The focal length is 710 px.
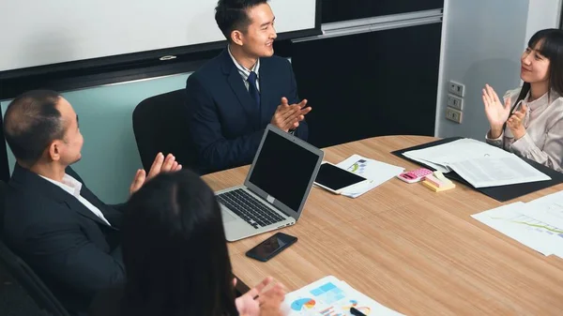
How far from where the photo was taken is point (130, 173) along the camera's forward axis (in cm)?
342

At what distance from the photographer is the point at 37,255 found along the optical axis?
173 cm

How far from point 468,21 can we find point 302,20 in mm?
1001

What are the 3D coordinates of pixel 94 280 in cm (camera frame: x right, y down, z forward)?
(-46, 30, 174)

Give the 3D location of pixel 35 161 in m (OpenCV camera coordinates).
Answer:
(-0.66, 0.01, 1.90)

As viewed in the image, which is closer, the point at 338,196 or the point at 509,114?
the point at 338,196

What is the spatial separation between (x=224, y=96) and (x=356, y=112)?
1.42m

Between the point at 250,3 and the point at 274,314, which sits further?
the point at 250,3

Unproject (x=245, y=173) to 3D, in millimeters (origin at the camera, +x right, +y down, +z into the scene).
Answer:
(-126, 52, 2482)

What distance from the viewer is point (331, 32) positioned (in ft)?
12.2

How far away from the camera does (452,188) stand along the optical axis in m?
2.35

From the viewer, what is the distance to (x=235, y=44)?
9.02 feet

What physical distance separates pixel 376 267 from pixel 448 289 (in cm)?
20

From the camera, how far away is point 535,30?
363 cm

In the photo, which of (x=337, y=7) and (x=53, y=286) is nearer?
(x=53, y=286)

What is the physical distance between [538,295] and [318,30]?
84.1 inches

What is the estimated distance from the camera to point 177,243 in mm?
1218

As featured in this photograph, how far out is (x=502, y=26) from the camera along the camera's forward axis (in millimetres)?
3723

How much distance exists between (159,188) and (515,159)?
1.65 metres

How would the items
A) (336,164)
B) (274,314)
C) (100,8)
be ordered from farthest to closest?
(100,8) → (336,164) → (274,314)

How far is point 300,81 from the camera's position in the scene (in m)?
3.73

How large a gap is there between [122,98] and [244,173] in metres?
1.02

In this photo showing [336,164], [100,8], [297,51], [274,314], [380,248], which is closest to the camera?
[274,314]
